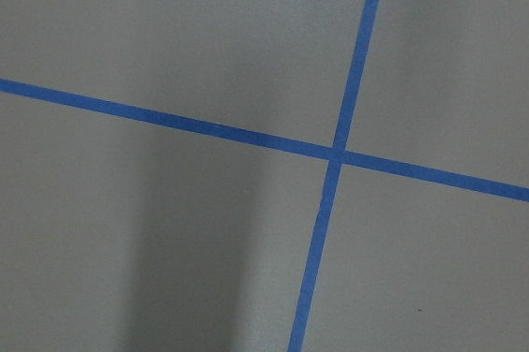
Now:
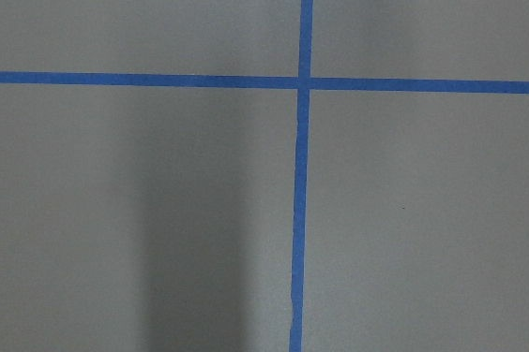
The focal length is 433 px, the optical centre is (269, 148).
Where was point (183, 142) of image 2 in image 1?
[194, 194]
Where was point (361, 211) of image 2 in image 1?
[373, 304]
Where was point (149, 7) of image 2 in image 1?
[183, 40]
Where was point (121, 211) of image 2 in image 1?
[114, 255]
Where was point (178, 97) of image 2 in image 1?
[197, 145]
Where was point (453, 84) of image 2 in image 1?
[498, 188]
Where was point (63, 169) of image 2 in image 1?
[58, 199]
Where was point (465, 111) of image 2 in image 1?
[505, 219]
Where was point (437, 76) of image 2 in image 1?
[482, 175]
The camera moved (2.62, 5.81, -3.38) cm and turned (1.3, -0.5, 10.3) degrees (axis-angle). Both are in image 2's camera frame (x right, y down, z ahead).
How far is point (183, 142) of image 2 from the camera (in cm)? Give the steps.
In image 1: (194, 194)
Lens distortion: small
Without the rotation = (194, 194) rotated by (-1.3, 0.5, -10.3) degrees = (208, 216)
Shift in y = 216 - 142 = 74 px
Pixels from centre = 216 - 148 = 68 px
Depth = (focal length * move down - pixels from centre * move ahead) / shift = (433 * 5.81 - 68 * (-3.38)) / 74 = (2515.73 - (-229.84)) / 74 = 2745.57 / 74 = 37.1 cm
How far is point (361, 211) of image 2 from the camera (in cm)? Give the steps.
In image 1: (373, 304)
Lens distortion: small
Without the rotation = (373, 304) rotated by (-1.3, 0.5, -10.3) degrees = (405, 294)
Shift in y = 294 - 211 = 83 px
Pixels from centre = 294 - 148 = 146 px
Depth = (focal length * move down - pixels from centre * move ahead) / shift = (433 * 5.81 - 146 * (-3.38)) / 83 = (2515.73 - (-493.48)) / 83 = 3009.21 / 83 = 36.3 cm
